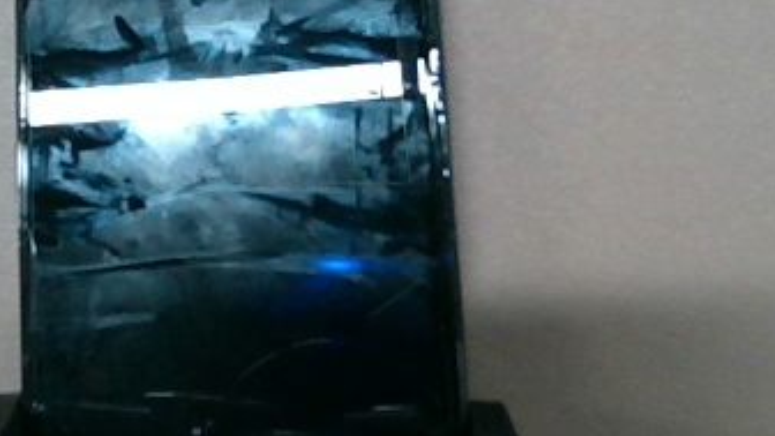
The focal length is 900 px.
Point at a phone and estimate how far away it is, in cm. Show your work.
Location: (243, 294)
Endpoints: (20, 237), (452, 229)
Apparent size = sqrt((452 - 20)^2 + (237 - 229)^2) = 432 px
Real size: about 7.0 cm
Distance from the camera = focal length * real size / apparent size = 900 * 7.0 / 432 = 14.6 cm
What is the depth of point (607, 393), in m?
0.15
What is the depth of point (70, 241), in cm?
14.6
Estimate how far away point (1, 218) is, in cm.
16.2
